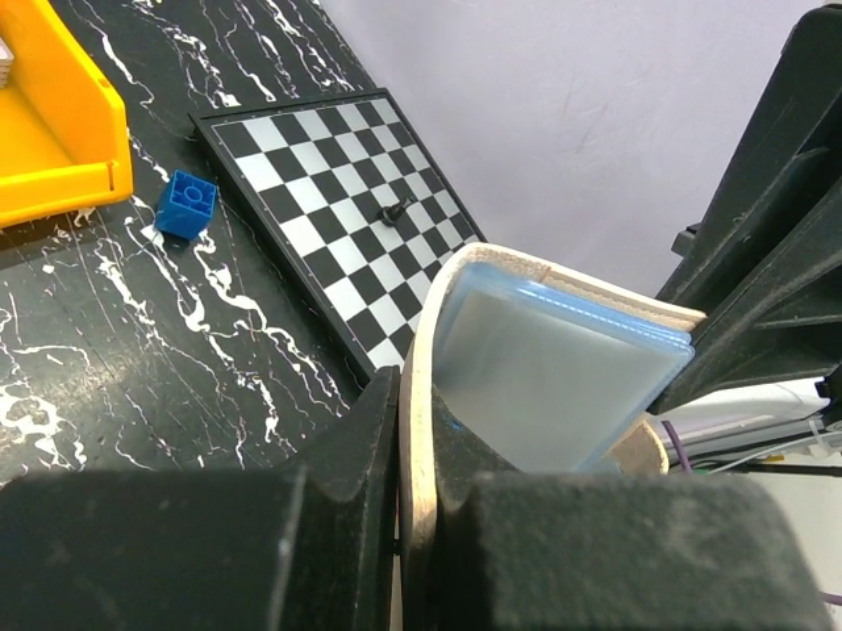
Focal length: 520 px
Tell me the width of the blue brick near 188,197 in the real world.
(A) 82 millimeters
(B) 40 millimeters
B
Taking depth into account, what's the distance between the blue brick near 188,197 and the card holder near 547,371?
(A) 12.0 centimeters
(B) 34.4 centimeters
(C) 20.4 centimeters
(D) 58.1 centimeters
B
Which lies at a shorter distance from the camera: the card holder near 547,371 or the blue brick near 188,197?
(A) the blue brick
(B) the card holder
B
